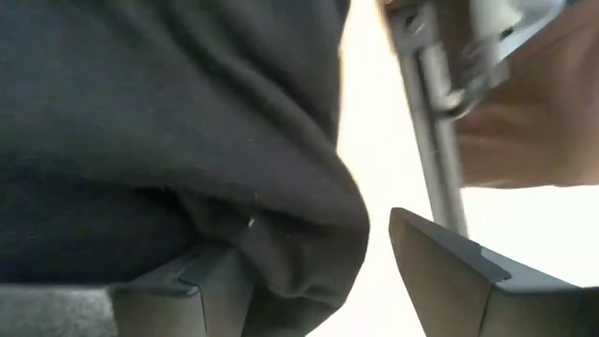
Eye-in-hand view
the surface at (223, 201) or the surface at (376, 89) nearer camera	the surface at (223, 201)
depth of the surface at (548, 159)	0.389 metres
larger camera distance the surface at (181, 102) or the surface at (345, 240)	the surface at (345, 240)
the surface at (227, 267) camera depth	0.067 metres
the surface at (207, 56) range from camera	0.087 metres
